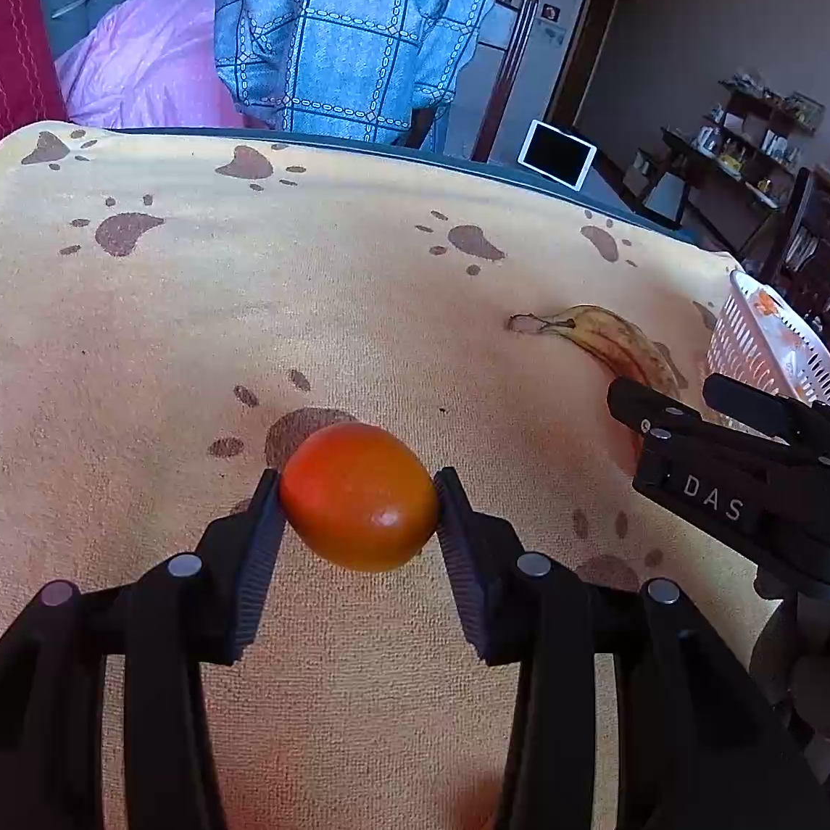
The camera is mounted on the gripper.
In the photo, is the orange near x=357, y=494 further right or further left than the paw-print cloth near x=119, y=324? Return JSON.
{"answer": "right"}
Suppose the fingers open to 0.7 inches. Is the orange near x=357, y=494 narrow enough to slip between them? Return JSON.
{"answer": false}
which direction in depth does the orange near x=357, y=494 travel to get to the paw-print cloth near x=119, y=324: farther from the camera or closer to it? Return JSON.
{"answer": "farther"}
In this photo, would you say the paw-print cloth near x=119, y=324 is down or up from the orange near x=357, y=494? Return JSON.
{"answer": "up"}
